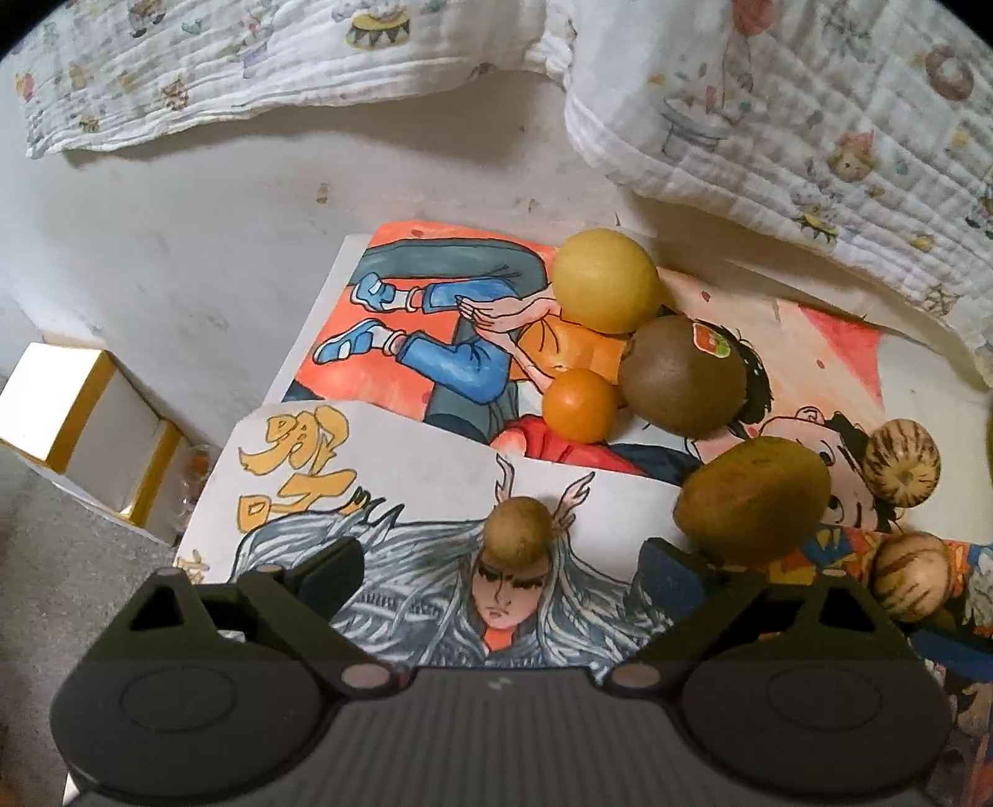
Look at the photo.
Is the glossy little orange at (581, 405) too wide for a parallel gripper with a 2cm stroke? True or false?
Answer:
True
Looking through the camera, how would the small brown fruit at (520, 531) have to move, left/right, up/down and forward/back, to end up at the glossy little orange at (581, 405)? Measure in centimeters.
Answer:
2.8 right, then 5.0 up, then 2.7 forward
